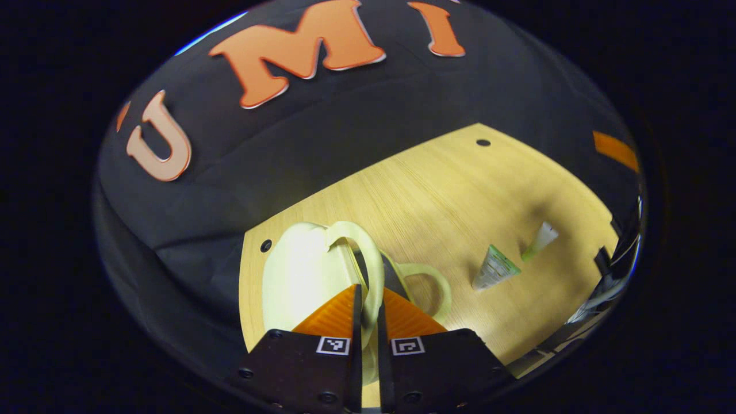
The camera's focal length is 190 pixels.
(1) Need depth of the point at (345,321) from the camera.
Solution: about 3.5 in
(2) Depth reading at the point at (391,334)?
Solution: about 3.0 in
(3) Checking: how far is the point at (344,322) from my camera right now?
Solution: about 3.4 in
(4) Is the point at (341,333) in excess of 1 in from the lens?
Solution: yes
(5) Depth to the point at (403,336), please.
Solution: about 2.9 in
